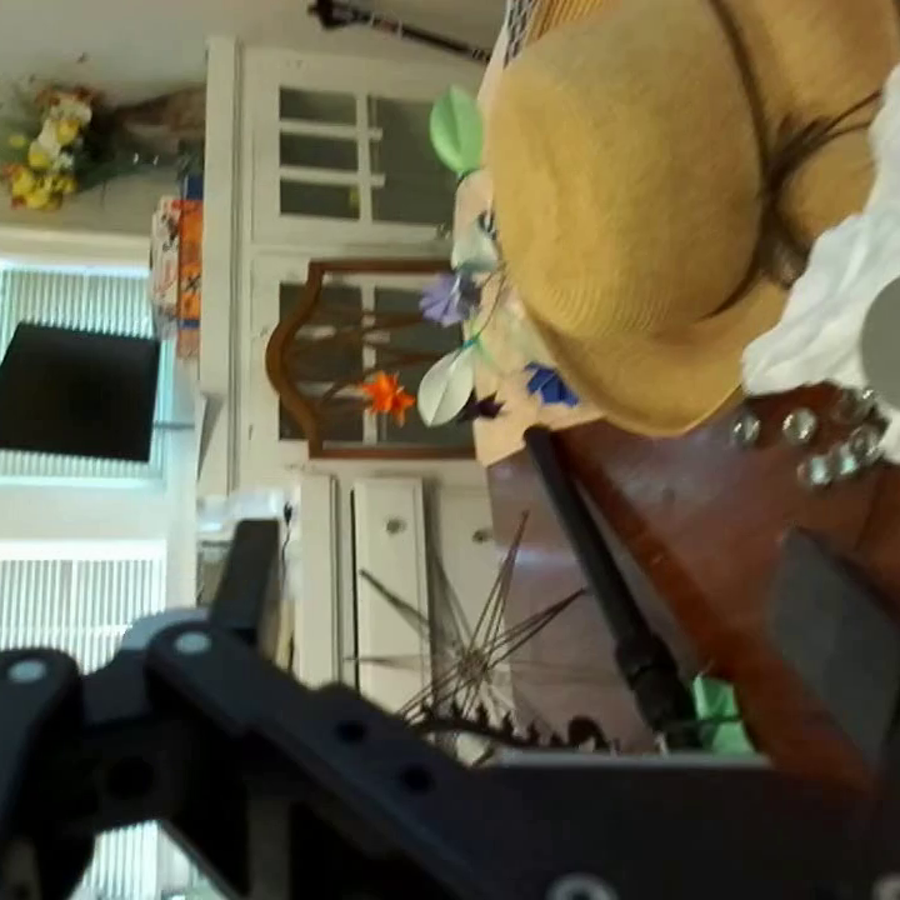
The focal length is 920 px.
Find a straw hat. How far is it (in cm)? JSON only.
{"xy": [623, 133], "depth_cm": 42.6}
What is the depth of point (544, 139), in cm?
45.9
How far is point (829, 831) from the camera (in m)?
0.085
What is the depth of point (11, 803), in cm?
8.7
